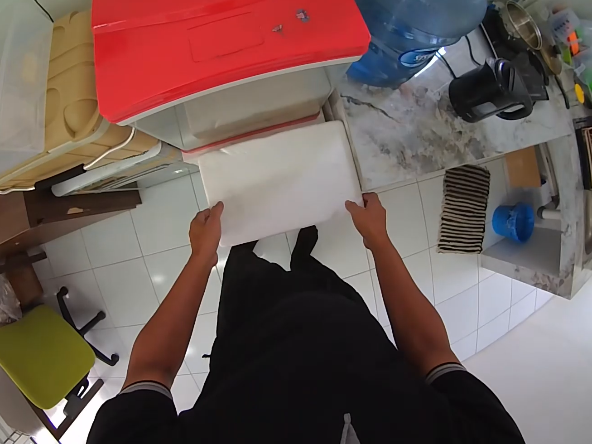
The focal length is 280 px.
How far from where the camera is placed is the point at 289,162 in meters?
0.645

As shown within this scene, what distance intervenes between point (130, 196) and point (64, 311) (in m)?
0.981

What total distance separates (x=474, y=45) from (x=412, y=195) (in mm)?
925

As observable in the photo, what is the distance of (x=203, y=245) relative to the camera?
1.696 feet

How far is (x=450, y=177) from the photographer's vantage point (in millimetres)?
1462

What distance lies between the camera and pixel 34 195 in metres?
0.509

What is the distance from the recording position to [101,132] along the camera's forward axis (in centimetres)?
37.1

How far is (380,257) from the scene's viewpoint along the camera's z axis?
1.754 ft

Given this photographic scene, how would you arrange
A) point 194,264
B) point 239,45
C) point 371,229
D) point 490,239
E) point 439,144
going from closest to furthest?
1. point 239,45
2. point 194,264
3. point 371,229
4. point 439,144
5. point 490,239

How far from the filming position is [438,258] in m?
1.479

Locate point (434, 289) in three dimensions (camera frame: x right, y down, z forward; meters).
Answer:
(0.845, 0.418, 1.514)

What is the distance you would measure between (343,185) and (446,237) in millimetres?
1138

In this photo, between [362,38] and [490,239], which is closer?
[362,38]

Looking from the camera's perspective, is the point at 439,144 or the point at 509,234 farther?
the point at 509,234

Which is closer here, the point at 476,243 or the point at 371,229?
the point at 371,229

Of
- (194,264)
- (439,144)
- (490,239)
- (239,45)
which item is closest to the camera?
(239,45)

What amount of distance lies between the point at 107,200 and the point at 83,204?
18.3 cm

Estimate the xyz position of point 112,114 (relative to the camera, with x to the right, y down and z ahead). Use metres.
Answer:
(-0.238, -0.138, 0.285)

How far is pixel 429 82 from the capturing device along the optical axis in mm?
628

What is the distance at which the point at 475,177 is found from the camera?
145.5 cm

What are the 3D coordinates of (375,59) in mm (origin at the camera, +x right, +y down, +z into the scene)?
(175, -341, 503)

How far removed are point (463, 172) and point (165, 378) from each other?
1732 millimetres

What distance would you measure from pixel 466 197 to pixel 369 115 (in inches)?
47.85
